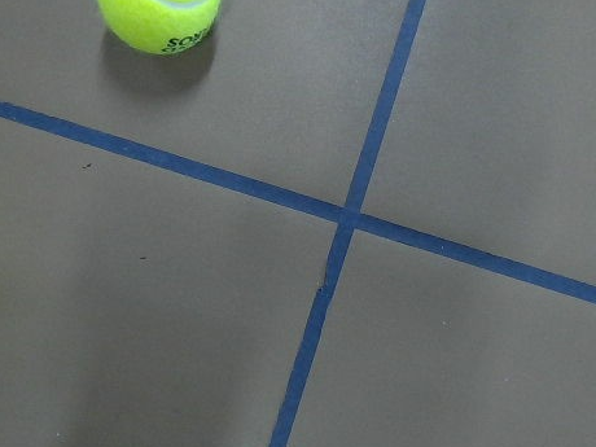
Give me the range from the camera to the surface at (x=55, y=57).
Its depth is about 36.9 centimeters.
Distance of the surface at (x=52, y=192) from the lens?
Roughly 35.9 centimeters.
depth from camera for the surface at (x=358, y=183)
The depth is 35.9 centimeters.
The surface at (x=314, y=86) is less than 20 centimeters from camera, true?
no
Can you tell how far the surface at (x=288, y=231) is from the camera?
Roughly 35.7 centimeters from the viewpoint.
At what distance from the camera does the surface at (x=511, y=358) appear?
I'd say 34.8 centimeters.
